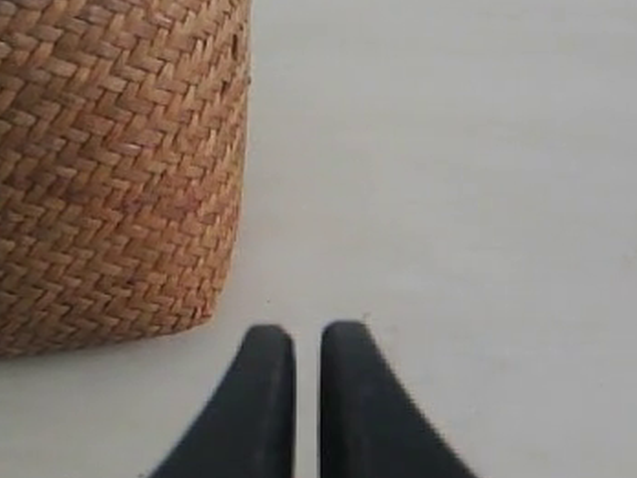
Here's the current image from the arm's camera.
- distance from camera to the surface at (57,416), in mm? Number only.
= 325
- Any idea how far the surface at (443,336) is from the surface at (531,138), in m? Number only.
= 0.144
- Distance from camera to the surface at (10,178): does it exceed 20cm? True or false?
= true
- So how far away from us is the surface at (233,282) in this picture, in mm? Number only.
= 373
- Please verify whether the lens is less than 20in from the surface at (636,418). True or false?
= true
